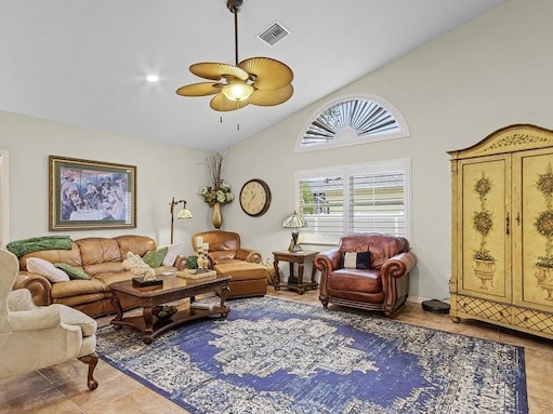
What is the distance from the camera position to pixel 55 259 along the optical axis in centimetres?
401

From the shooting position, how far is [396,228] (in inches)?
192

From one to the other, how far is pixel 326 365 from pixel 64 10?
147 inches

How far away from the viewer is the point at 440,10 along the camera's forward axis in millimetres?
3952

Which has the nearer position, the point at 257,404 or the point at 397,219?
the point at 257,404

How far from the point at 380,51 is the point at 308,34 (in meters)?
1.22

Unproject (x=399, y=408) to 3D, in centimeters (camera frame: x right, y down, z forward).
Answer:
(79, 130, 215)

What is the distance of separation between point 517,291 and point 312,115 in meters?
3.70

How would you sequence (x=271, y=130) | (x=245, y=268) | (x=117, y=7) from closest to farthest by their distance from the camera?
(x=117, y=7) → (x=245, y=268) → (x=271, y=130)

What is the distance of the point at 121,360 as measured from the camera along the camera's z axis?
8.90 ft

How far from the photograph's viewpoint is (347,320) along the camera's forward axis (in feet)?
12.7

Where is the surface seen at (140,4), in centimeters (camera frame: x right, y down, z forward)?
(-122, -179, 285)

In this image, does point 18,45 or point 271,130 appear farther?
point 271,130

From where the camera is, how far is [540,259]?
130 inches

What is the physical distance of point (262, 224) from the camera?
6181mm

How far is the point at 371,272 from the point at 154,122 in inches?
153

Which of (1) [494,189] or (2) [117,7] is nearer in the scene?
(2) [117,7]

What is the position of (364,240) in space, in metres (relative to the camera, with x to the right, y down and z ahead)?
(1.24, 0.49, 4.76)

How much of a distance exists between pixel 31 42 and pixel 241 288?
148 inches

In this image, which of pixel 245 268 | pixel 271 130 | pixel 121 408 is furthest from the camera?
pixel 271 130

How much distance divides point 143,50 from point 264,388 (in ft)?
11.2

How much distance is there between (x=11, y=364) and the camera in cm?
191

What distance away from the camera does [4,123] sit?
392 cm
